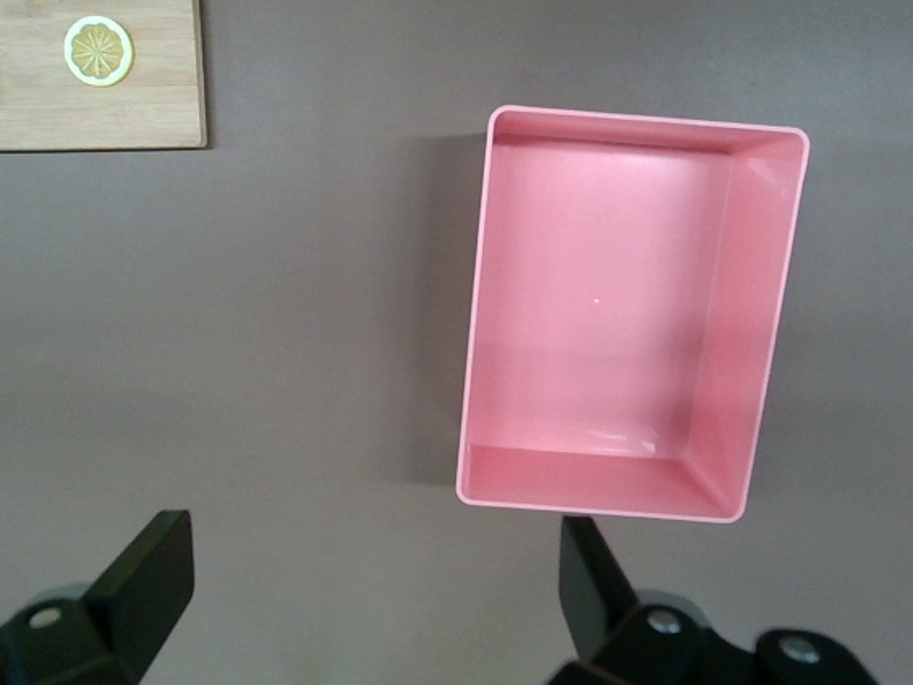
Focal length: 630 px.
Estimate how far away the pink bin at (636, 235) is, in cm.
52.8
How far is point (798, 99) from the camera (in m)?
0.556
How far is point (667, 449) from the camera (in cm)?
61.8
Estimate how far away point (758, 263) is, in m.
0.518
